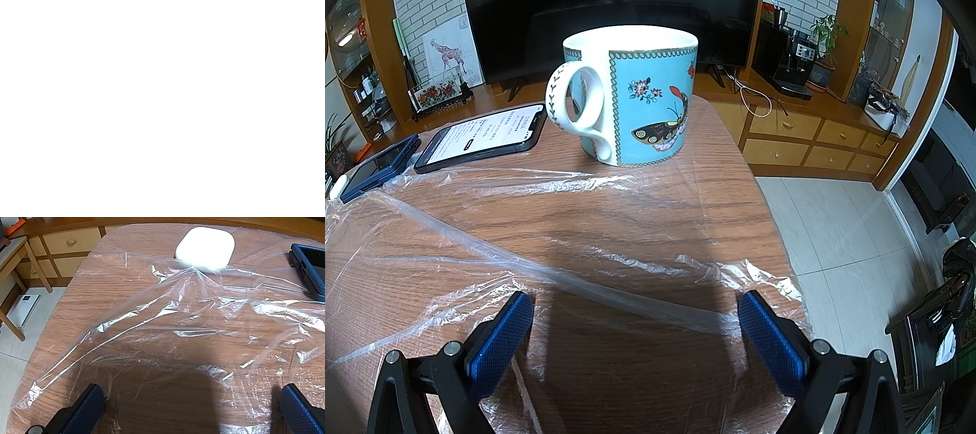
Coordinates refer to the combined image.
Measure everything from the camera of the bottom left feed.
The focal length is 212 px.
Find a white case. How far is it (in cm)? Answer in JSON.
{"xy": [205, 249], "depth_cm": 16.4}
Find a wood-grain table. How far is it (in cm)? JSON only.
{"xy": [138, 270], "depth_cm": 16.8}
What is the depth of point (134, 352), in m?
0.127
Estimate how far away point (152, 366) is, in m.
0.122
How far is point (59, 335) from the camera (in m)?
0.133
